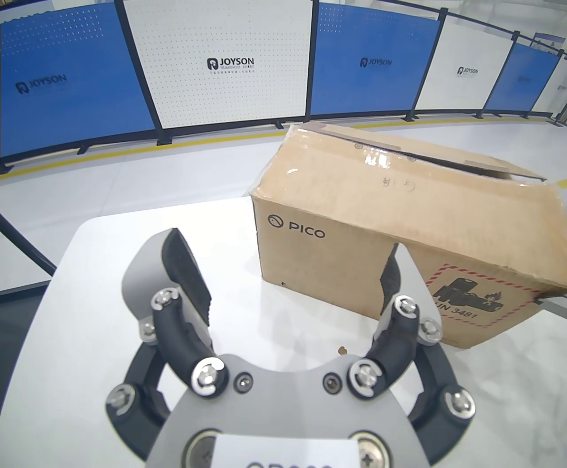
Would you say the box seen at (377, 212) lies more than 140 millimetres from where the camera is?
yes

depth of the surface at (421, 48)
In millimetres, please. Roughly is fine. Spell it out.
two thousand one hundred forty-one millimetres

need distance the surface at (370, 146) to the box seen at (377, 212)
In millimetres, please. Roughly is fine. Spell it out.
ninety-one millimetres

Compute the depth of the surface at (270, 344) in camera coordinates. In millimetres, please. Roughly is fine. Spell it out.
two hundred seventy-seven millimetres

How far off is the surface at (86, 161) from whoever took this picture, in millimetres? Roughly is fine. Spell it out.
one thousand seven hundred eighty-one millimetres

What depth would a depth sensor at the camera report for the surface at (322, 350), in millimetres? Roughly is fine. Spell it out.
two hundred seventy-four millimetres

